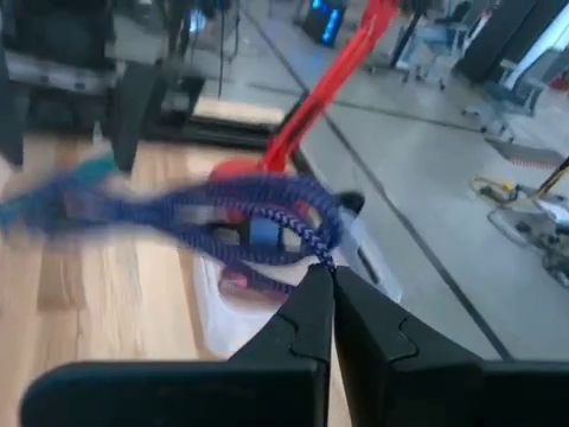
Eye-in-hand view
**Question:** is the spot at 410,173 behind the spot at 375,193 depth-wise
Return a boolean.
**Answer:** true

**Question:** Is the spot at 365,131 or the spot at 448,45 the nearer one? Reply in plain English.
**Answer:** In the depth comparison of the spot at 365,131 and the spot at 448,45, the closer one is the spot at 365,131.

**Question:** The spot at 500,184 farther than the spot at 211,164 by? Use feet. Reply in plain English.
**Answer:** The depth offset of the spot at 500,184 relative to the spot at 211,164 is 9.7 feet.

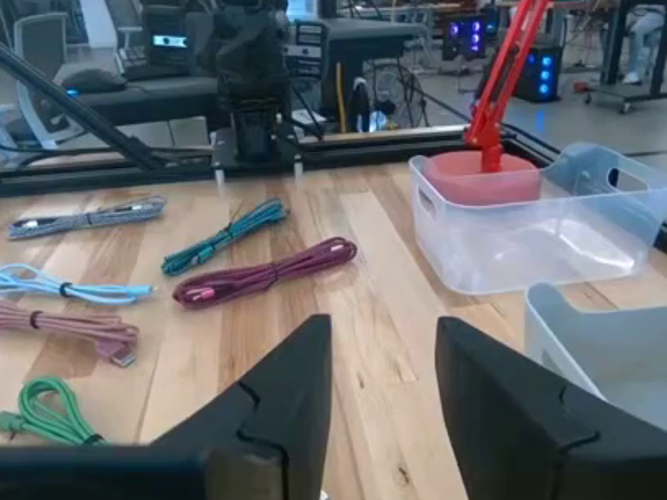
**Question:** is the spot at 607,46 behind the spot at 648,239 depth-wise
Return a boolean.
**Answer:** true

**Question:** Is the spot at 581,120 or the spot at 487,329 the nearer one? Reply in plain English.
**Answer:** In the depth comparison of the spot at 581,120 and the spot at 487,329, the closer one is the spot at 487,329.

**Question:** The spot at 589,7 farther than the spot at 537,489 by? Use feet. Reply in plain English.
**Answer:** The depth offset of the spot at 589,7 relative to the spot at 537,489 is 16.0 feet.

